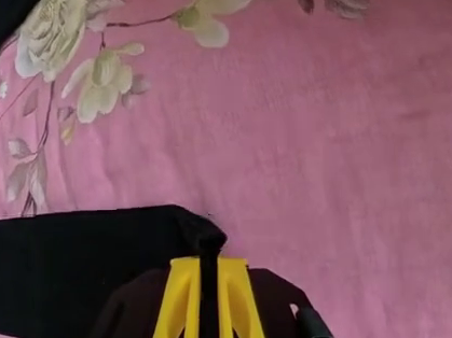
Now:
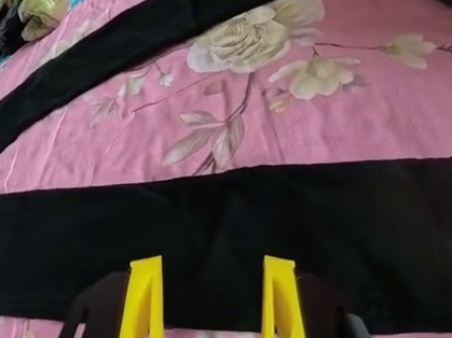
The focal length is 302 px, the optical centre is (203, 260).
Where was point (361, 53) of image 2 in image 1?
[150, 32]
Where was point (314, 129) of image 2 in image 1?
[97, 163]
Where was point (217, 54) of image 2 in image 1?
[33, 51]
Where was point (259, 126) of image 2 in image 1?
[57, 160]
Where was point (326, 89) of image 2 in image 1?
[106, 104]
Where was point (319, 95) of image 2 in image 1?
[100, 114]
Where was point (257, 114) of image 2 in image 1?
[54, 144]
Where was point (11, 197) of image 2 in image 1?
out of view
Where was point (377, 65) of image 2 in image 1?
[163, 50]
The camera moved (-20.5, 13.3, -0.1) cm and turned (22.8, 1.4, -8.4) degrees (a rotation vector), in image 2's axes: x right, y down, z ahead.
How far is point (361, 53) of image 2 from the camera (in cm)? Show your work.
Same point in image 1: (150, 32)
Lens distortion: too large to triangulate
Depth by eye ~ 26.5 cm
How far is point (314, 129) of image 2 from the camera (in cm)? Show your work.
Same point in image 1: (97, 163)
Lens distortion: too large to triangulate
Depth by eye ~ 27.0 cm
